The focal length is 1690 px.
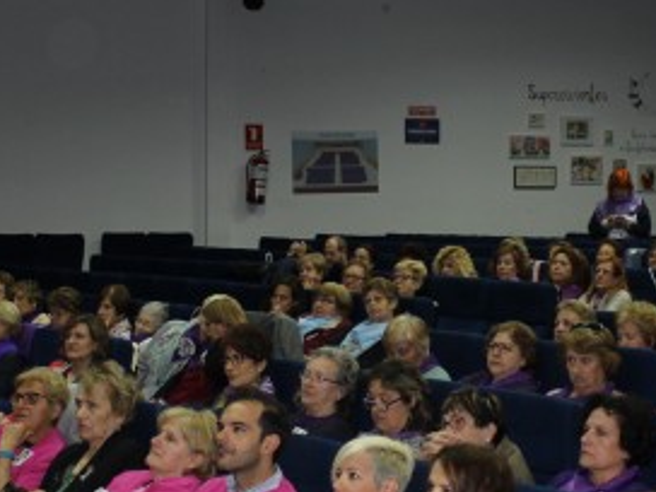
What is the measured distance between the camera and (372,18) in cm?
1731

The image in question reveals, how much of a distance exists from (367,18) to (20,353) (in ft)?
32.5

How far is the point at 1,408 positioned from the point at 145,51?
9665mm

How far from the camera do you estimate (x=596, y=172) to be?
18609 mm

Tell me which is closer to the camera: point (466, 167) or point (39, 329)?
point (39, 329)

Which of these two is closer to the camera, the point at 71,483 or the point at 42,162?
the point at 71,483

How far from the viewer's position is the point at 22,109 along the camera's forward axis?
15.7 metres

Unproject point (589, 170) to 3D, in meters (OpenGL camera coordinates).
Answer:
(2.88, 0.84, -18.55)

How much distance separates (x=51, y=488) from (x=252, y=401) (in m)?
1.03

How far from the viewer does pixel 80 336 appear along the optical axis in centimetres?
700

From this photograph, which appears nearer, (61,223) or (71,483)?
(71,483)

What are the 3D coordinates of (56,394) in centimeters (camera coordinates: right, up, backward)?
(-88, -48, -554)

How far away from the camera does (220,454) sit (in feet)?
14.6

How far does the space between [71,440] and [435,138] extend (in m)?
12.0

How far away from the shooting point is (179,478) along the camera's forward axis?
4.74 m

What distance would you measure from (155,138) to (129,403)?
1119 cm

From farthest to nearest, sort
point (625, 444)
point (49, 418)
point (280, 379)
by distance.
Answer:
1. point (280, 379)
2. point (49, 418)
3. point (625, 444)

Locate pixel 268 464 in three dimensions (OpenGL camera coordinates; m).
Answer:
(-0.16, -0.58, -4.50)

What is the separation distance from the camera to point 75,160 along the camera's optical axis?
629 inches

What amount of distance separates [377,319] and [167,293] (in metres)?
2.92

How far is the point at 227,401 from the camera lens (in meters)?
4.86

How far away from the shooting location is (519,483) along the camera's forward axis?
401 centimetres

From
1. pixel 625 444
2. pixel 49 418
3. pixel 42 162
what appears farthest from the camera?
pixel 42 162
